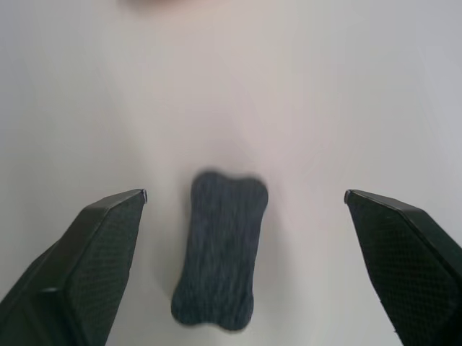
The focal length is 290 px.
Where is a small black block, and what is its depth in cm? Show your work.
Location: (219, 248)
Endpoints: (209, 323), (232, 176)
Apparent size = sqrt((232 - 209)**2 + (323 - 176)**2) = 149 px
Actual size ~ 6.5 cm
Distance from the camera = focal length * actual size / apparent size = 290 * 6.5 / 149 = 12.7 cm
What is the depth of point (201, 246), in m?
0.124
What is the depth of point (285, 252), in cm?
13.8
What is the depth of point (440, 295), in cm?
5.9
